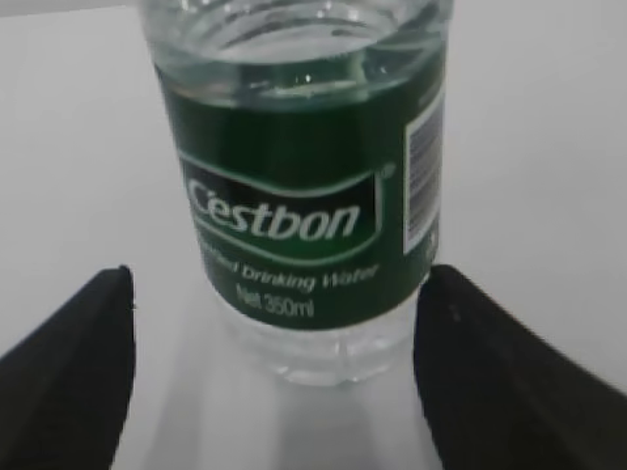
- In the image from the wrist camera, what shift lines the gripper up on the bottle at [297, 191]? (in cm) Reply in plain English.
- Move 0.5 centimeters right and 2.0 centimeters up to align with the bottle at [297, 191].
